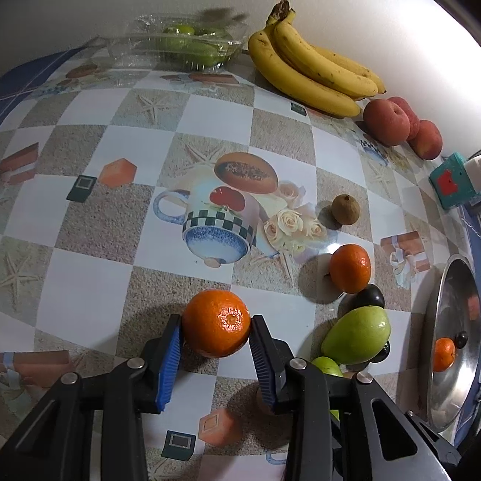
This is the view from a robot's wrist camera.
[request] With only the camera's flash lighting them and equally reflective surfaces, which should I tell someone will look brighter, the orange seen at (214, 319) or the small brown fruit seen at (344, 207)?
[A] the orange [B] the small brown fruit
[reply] A
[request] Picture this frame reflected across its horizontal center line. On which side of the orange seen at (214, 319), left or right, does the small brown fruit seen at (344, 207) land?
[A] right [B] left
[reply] A
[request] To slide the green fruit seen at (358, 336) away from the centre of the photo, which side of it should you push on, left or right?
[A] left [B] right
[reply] A
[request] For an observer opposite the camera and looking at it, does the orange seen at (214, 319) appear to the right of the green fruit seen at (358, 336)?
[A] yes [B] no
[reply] A
